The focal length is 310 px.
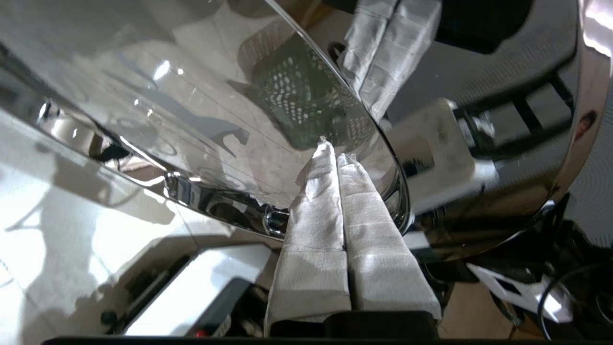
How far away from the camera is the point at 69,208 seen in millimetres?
734

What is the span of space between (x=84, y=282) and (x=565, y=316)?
94.0cm

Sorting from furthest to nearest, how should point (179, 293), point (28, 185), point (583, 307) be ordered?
1. point (28, 185)
2. point (179, 293)
3. point (583, 307)

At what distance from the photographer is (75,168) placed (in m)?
0.752

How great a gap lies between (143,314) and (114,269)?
0.883ft

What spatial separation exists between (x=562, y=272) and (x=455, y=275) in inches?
6.67

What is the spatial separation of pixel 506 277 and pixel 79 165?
2.975 ft

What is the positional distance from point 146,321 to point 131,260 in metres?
0.278

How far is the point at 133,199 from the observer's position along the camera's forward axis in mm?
821

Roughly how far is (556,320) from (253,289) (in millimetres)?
554

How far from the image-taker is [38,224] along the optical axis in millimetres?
697

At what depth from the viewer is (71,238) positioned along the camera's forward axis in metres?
0.730

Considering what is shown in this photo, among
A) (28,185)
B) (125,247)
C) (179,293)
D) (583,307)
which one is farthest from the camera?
(125,247)

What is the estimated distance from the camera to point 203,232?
36.22 inches

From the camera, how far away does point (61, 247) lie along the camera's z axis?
71.6 centimetres

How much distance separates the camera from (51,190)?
719 mm

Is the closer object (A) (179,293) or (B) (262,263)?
(A) (179,293)

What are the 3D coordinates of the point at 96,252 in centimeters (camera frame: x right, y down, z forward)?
(-50.7, 18.7, 75.5)

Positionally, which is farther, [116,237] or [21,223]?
[116,237]

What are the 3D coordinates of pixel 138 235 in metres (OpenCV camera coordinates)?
(-0.435, 0.157, 0.816)

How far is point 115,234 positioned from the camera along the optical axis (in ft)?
2.574

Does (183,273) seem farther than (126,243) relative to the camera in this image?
No

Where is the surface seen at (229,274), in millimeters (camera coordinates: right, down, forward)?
(-166, 217, 684)
